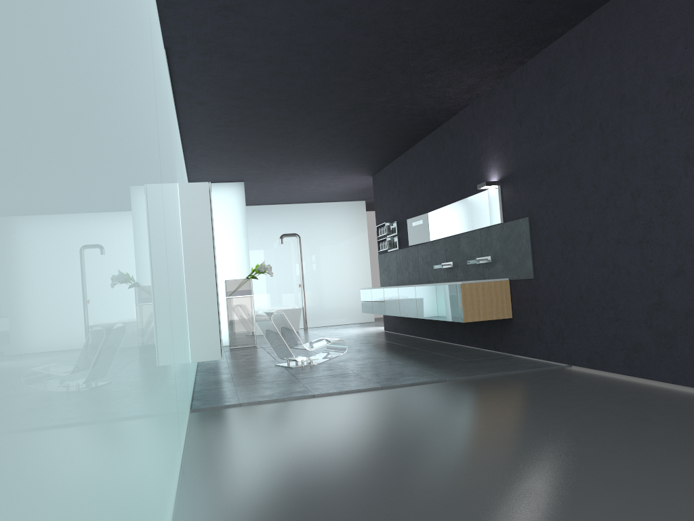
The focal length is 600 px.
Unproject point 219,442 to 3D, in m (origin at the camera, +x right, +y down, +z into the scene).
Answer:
(-1.01, 1.34, 4.77)

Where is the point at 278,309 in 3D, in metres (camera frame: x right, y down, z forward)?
(-2.00, 1.04, 17.67)

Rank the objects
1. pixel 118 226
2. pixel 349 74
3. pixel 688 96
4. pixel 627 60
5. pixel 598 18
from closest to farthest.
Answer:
pixel 118 226, pixel 688 96, pixel 627 60, pixel 598 18, pixel 349 74

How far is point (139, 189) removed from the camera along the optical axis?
269 cm

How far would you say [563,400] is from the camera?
5.34 m

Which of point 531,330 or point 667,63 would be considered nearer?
point 667,63

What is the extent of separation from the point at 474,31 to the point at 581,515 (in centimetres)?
528

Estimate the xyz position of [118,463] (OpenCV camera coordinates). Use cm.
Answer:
(-62, 51, 162)

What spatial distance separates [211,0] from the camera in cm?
539

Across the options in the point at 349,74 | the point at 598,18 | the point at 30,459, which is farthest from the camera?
the point at 349,74

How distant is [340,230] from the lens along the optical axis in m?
18.5

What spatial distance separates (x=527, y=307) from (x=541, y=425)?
3.65m

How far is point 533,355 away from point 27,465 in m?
7.69

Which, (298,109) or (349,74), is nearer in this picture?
(349,74)

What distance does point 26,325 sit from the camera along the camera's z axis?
90 cm

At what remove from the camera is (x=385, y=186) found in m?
13.7

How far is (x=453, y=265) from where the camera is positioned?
403 inches

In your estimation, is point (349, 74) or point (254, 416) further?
point (349, 74)

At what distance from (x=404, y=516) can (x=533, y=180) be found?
222 inches

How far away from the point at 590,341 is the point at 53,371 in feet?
21.5

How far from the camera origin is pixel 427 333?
11760 mm

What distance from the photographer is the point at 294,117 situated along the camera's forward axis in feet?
30.2

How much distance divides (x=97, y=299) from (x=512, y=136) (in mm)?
7401
